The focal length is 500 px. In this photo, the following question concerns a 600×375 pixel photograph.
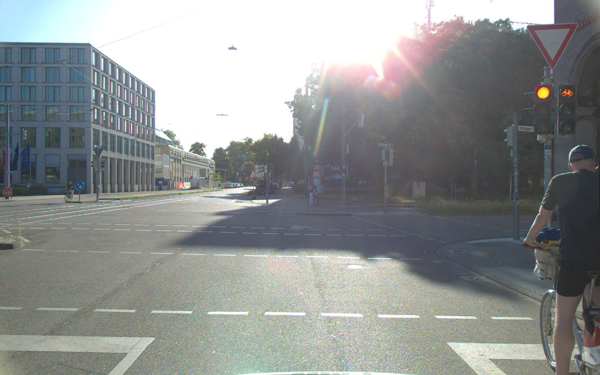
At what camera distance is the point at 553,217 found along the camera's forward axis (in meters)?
4.03

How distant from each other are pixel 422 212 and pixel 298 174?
1851 inches

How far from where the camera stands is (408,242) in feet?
47.7

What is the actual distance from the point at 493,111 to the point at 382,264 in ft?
119

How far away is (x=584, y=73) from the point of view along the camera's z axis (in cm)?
1346

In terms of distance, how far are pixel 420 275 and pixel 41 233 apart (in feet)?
37.3

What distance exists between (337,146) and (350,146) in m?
2.79

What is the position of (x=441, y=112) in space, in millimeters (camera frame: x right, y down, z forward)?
(11181, -5574, 41322)

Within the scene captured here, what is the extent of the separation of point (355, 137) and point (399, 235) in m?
29.0

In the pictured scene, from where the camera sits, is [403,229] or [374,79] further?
[374,79]

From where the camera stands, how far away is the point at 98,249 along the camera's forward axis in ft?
38.1

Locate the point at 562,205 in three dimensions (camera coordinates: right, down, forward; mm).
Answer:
(1984, 156, 3887)

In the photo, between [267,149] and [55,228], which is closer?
[55,228]

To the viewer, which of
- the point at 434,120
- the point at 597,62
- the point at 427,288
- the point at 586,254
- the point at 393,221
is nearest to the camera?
the point at 586,254

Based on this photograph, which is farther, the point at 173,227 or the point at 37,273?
the point at 173,227

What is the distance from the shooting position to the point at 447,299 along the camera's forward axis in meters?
7.26

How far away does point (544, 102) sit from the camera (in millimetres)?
8437

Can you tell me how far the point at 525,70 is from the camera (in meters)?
42.7

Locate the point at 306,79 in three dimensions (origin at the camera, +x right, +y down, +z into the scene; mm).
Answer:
(183, -10240, 51611)

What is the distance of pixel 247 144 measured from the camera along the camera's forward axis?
7748 cm

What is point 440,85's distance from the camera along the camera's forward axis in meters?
42.7

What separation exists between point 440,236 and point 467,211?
9209 mm

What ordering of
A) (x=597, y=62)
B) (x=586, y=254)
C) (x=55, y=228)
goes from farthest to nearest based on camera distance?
(x=55, y=228)
(x=597, y=62)
(x=586, y=254)
